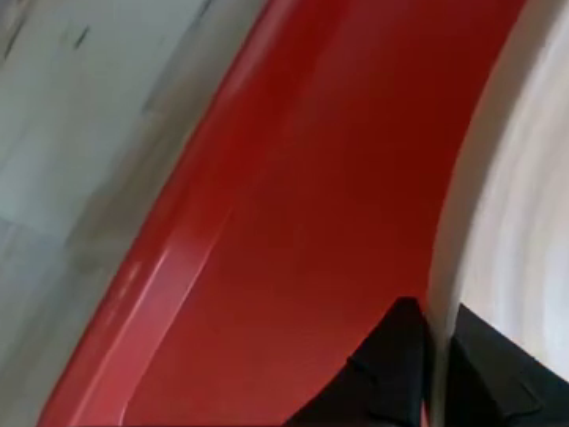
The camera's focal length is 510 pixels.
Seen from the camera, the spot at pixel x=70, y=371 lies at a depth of 0.158 metres.
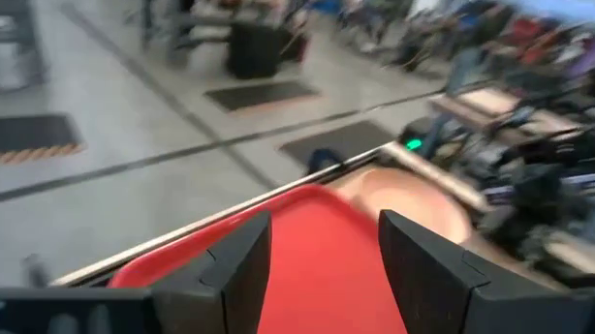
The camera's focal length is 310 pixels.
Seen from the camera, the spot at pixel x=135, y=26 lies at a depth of 4.065 metres.
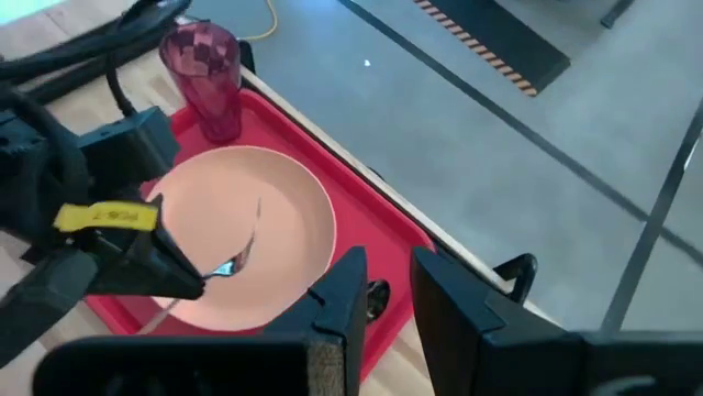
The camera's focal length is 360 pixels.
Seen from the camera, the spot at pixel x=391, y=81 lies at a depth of 1.830 metres.
